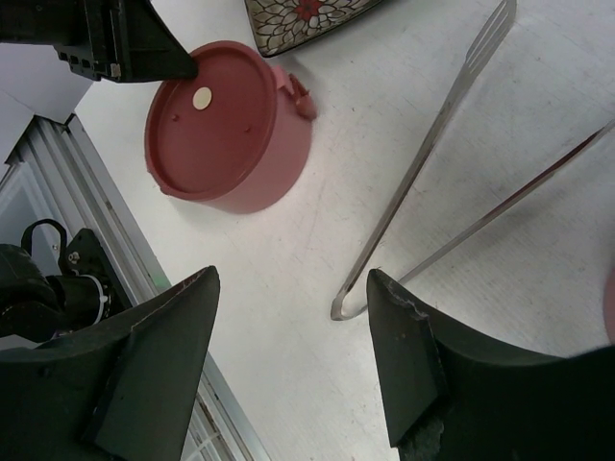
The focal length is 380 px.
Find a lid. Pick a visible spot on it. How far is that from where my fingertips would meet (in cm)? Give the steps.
Where the fingertips would meet: at (291, 278), depth ≈ 14.9 cm
Lid: at (209, 122), depth ≈ 33.4 cm
Forward = object depth − fingertip depth = 33.4 − 14.9 = 18.5 cm
Right of the fingertips ≈ -8.1 cm
Down from the fingertips ≈ -11.8 cm
Total distance = √(forward² + right² + down²) = √(18.5² + (-8.1)² + (-11.8)²) = 23.4 cm
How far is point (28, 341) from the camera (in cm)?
37.0
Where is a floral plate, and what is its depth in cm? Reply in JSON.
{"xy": [284, 24], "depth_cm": 37.4}
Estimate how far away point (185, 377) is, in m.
0.112
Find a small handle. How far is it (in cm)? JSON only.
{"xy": [286, 82], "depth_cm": 30.9}
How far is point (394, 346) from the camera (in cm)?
10.8
